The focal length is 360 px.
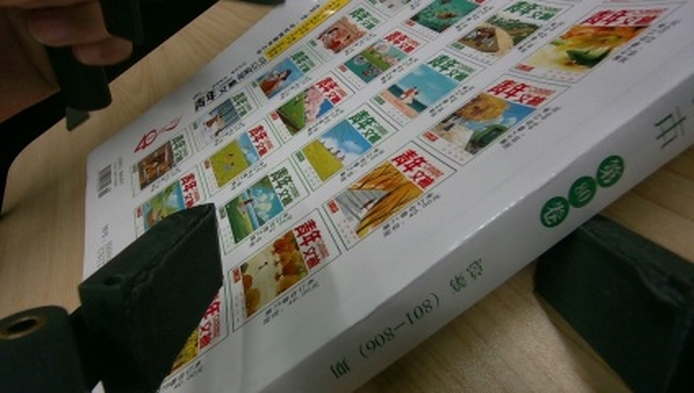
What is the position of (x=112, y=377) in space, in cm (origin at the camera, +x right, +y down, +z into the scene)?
(-4.0, 3.1, 6.0)

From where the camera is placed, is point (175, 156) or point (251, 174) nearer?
point (251, 174)

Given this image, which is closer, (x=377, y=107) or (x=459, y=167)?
(x=459, y=167)

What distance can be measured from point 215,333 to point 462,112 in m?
0.088

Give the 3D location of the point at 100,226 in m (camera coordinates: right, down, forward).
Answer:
(-0.116, 0.014, 0.167)

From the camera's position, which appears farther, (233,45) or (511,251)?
(233,45)

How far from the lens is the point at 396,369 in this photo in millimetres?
100

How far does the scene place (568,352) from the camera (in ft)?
0.285

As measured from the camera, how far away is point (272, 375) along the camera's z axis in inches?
2.93

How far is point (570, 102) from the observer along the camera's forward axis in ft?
0.277

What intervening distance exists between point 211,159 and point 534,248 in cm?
12.8

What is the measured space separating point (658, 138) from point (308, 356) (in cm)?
8.8

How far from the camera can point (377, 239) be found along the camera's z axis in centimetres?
8.5

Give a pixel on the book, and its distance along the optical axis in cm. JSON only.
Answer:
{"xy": [369, 164], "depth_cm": 10.2}

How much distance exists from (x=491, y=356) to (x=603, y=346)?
0.029m

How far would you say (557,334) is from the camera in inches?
3.53

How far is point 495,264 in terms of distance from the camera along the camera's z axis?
7.6cm

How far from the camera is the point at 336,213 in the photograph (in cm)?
9.6
